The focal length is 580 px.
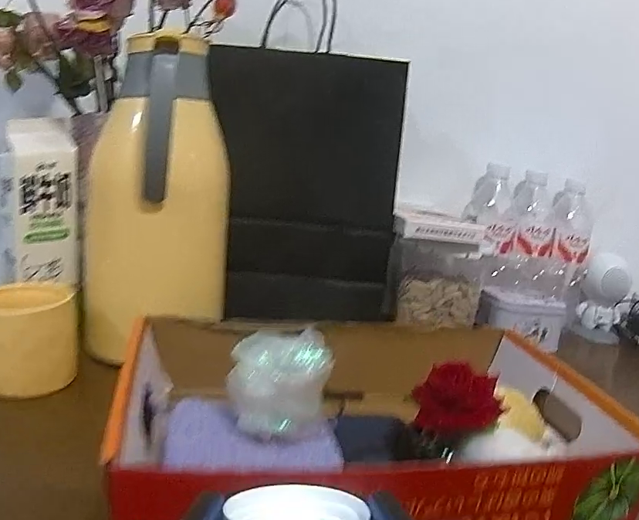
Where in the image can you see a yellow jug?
(154, 211)

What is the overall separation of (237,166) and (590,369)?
1.621 ft

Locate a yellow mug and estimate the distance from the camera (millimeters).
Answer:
(25, 338), 423 millimeters

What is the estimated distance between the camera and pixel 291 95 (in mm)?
642

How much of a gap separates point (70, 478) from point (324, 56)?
511 mm

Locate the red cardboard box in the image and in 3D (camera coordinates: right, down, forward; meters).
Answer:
(455, 503), at (0.072, 0.123, 0.271)

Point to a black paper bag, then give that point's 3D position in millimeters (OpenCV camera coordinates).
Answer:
(309,186), at (-11, -84, 658)

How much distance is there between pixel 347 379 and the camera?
493 mm

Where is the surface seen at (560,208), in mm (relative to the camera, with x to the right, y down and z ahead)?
(351, -86, 793)

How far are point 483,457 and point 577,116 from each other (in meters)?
0.643

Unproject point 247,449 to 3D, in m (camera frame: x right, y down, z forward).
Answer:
(-0.040, 0.104, 0.305)

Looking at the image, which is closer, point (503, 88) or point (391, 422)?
point (391, 422)

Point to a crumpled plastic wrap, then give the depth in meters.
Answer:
(279, 380), 0.308 meters

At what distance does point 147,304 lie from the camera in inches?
20.01

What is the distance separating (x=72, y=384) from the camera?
470 mm

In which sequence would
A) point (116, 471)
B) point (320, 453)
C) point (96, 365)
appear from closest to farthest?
point (116, 471)
point (320, 453)
point (96, 365)

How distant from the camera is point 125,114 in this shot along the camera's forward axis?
1.621 ft

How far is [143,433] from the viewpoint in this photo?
0.316 metres

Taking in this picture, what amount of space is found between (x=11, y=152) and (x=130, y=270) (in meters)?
0.206

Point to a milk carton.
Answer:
[41,202]

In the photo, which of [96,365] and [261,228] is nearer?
[96,365]

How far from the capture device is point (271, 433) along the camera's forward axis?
308mm

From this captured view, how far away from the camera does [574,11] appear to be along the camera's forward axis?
75.7 centimetres
